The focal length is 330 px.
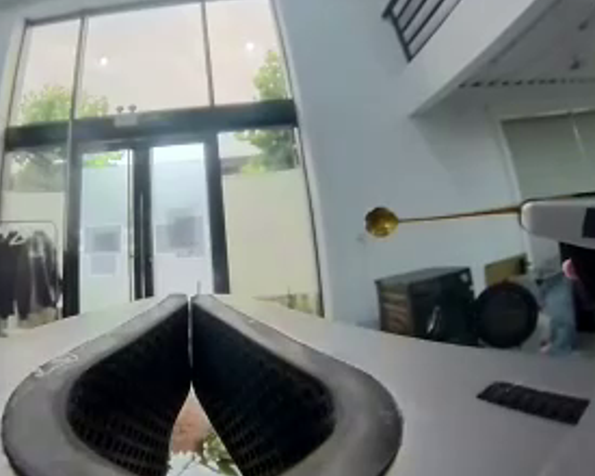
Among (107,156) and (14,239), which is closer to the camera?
(14,239)

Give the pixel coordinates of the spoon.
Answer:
[384,223]

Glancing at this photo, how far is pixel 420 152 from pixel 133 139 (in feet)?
9.90

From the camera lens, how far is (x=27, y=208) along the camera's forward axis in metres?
2.67

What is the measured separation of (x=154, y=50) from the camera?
3074 mm

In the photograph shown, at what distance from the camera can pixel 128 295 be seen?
9.716ft

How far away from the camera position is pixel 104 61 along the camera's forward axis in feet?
9.55

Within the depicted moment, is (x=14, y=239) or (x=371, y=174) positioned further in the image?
(x=371, y=174)

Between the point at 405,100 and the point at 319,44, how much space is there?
111.2 centimetres

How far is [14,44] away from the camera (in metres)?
2.40

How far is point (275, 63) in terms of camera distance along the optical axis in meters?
3.41

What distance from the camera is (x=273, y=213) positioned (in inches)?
132.28

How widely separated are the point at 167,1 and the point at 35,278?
3.60m

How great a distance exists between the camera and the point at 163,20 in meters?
3.12

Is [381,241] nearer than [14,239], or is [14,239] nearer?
[14,239]

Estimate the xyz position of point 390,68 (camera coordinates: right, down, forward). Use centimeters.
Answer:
(113.0, -178.2, 341.6)

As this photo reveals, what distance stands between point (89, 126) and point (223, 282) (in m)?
2.16

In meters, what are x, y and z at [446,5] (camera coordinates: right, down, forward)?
(1.613, -2.058, 2.704)
